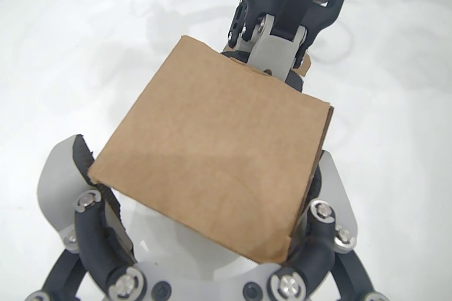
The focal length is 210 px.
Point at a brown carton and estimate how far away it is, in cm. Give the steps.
Pixel: (217, 146)
Endpoints: (132, 106), (307, 190)
Size in pixels = sqrt((307 - 132)^2 + (190 - 106)^2) = 194 px
Physical size: about 8.4 cm
Depth = focal length * physical size / size in pixels = 210 * 8.4 / 194 = 9.1 cm
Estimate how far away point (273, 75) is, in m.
0.102
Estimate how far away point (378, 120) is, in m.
0.195
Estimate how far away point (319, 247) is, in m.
0.069
